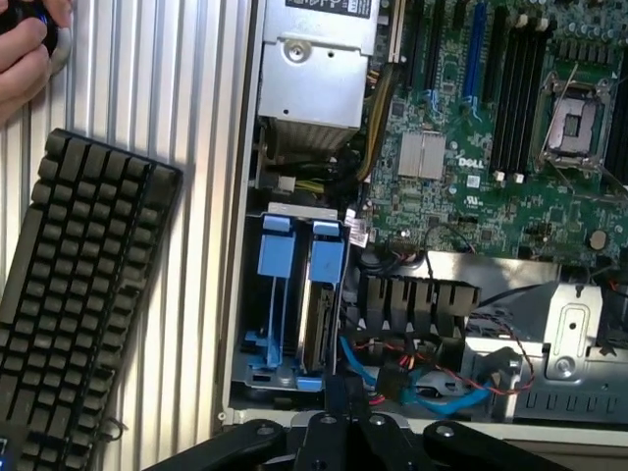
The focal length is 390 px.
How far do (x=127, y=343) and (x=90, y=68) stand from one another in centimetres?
27.5

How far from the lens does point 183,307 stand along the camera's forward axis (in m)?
0.41

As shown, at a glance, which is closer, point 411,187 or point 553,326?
point 553,326

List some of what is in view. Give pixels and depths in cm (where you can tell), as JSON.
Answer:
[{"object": "blue cable", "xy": [461, 402]}, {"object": "ribbed table", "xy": [211, 118], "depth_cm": 38.9}, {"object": "disk", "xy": [321, 325], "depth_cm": 25.9}, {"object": "power-supply box", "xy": [315, 78], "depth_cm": 22.8}, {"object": "keyboard", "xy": [78, 314], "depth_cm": 36.9}]

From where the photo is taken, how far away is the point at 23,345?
36.4 centimetres

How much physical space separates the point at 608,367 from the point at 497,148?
0.725ft

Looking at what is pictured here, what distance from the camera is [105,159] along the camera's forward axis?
0.35 meters

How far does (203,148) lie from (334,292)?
0.727 feet

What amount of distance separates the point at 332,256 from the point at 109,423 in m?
0.34

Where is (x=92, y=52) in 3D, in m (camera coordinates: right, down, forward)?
(-0.216, -0.184, 0.374)

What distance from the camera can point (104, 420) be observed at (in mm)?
395

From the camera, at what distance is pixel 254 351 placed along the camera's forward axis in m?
0.30

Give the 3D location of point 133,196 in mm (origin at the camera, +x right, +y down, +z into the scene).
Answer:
(-168, -40, 359)

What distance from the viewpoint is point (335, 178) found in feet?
1.06

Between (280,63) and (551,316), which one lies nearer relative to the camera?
(280,63)

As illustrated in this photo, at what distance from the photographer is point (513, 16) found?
0.37m

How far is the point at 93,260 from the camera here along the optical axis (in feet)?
1.19

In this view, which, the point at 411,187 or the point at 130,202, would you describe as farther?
the point at 411,187
